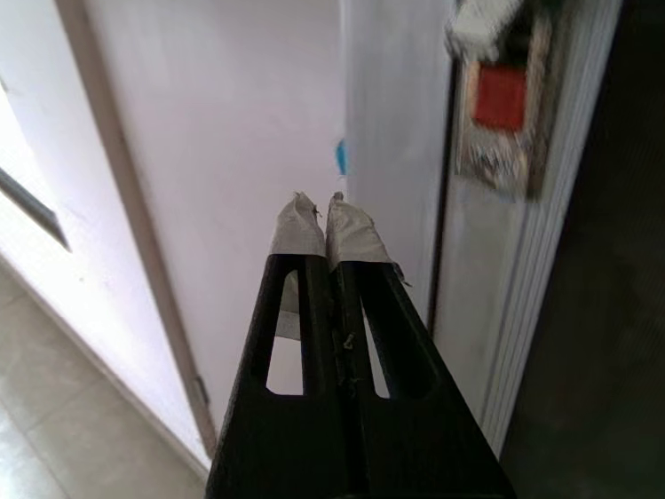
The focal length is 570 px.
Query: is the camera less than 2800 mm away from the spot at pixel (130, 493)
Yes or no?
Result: yes
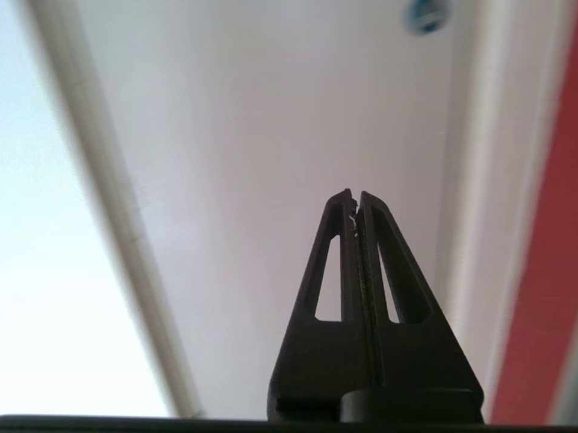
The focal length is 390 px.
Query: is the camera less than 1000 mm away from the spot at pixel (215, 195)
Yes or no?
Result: yes
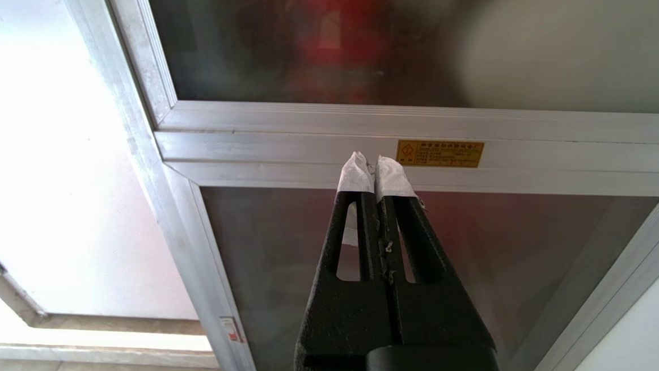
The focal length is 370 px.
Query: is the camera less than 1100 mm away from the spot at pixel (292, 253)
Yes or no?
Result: yes
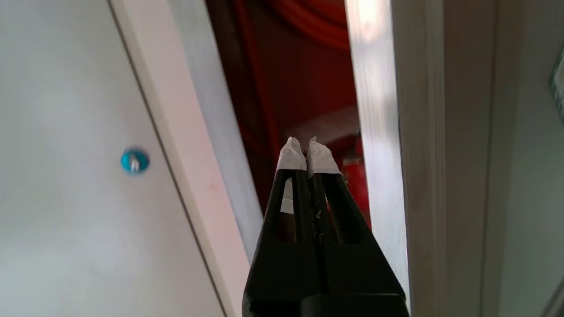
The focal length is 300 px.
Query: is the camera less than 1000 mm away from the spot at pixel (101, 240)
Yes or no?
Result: yes
